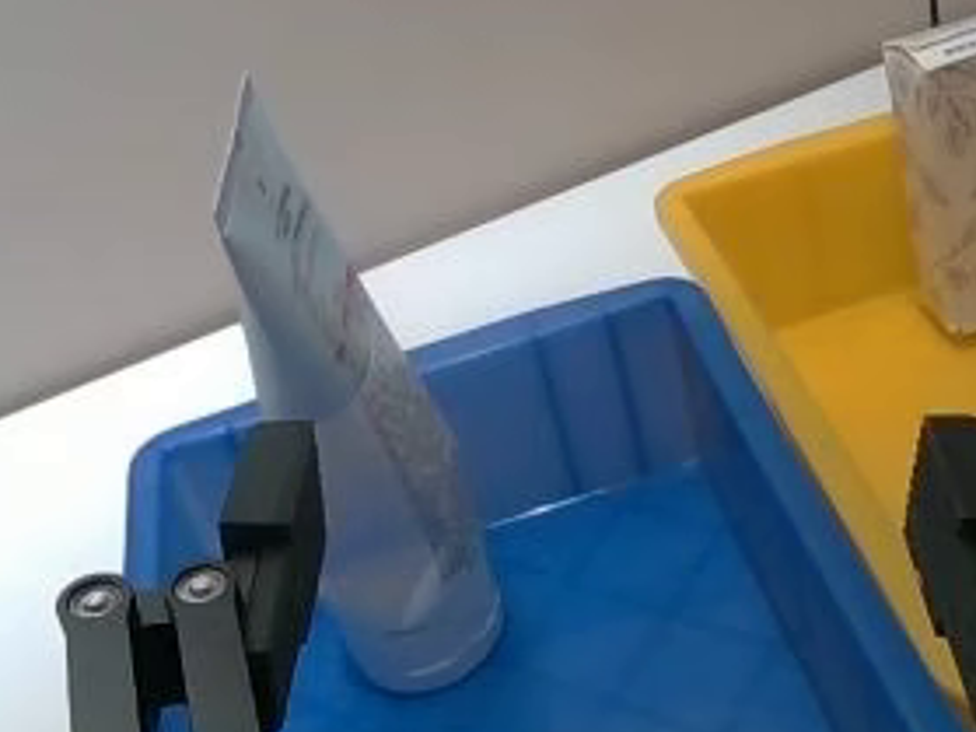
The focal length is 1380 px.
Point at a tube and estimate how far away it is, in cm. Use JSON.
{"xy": [351, 446], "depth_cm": 29.3}
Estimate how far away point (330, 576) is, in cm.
31.3
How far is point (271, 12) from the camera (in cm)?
47.1
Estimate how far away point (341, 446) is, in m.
0.29
